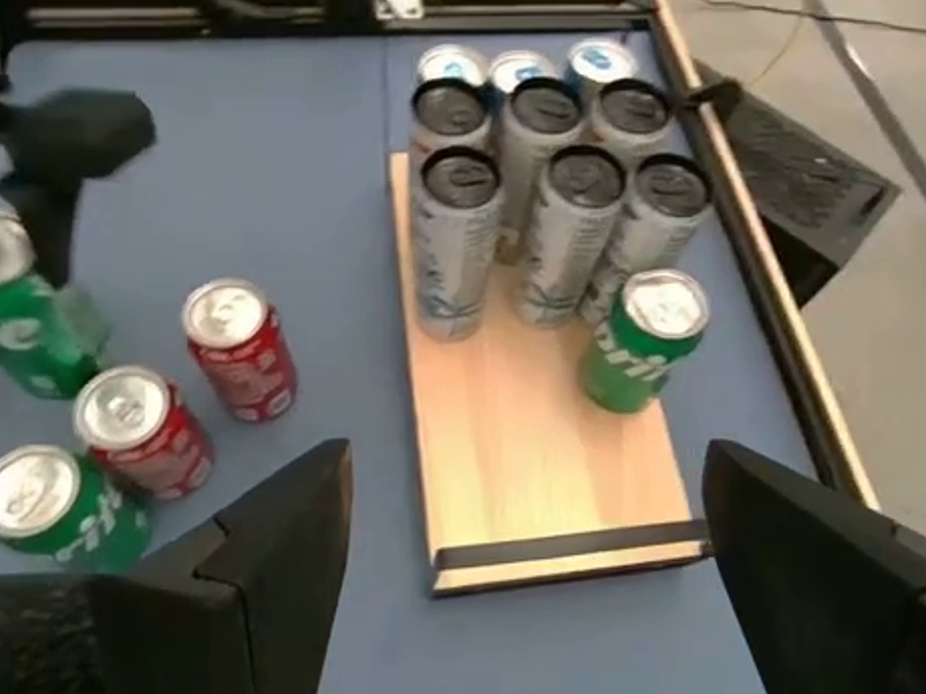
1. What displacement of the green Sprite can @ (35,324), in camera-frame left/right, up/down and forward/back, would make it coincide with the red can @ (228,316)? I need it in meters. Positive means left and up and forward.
[-0.093, 0.008, 0.057]
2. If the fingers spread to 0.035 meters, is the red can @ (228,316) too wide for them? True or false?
True
